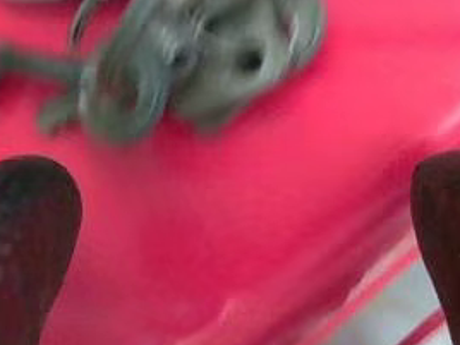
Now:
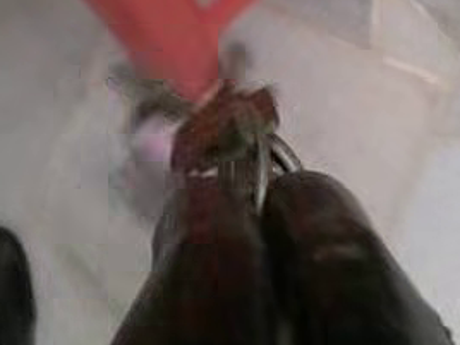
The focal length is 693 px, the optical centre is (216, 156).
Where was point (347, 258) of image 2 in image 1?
on the gripper
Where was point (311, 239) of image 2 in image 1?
on the gripper
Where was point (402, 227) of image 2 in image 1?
out of view
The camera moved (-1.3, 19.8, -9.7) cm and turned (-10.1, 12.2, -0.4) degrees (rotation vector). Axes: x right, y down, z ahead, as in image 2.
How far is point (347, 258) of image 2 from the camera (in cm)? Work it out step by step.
In image 1: it moves with the camera, so can't triangulate
Depth ≈ 6.8 cm
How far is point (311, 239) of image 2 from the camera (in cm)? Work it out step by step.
In image 1: it moves with the camera, so can't triangulate
Depth ≈ 7.2 cm
